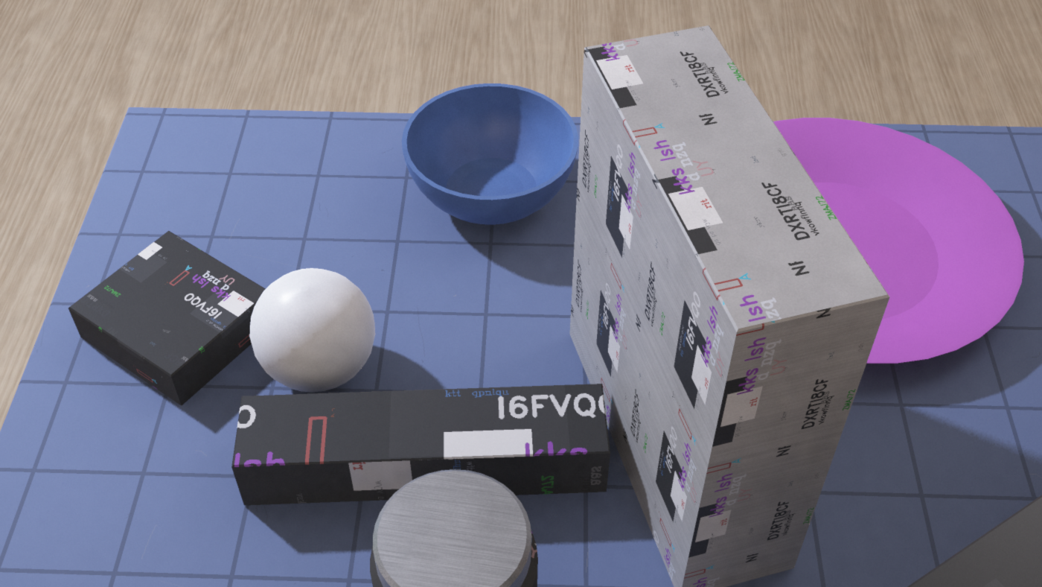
> how far between the bowl at column 490, row 151 and the box at column 712, row 305
Report lengths in centimeters.
approximately 36.2 cm
> As seen in the photo, which lies farther from the camera: the surface at column 612, row 299 or the bowl at column 490, row 151?
the bowl at column 490, row 151
> So how far away from us is the surface at column 1040, row 109 in this picture, in centimeters?
approximately 207.3 cm
> Identify whichever of the box at column 712, row 305 and the ball at column 312, row 330 lies farther from the camera.
the ball
> So how far away from us is the surface at column 754, row 67 in this picture, in centimeters?
approximately 215.2 cm
> Which would the camera see as farther away: the surface at column 257, row 492 or the surface at column 515, row 547?
the surface at column 257, row 492
> How far off is the surface at column 539, row 531 from whoever took this picture, in centimeters?
approximately 59.3 cm
> Depth to the surface at column 599, row 198, please. Report lengths in centimeters.
approximately 55.6 cm
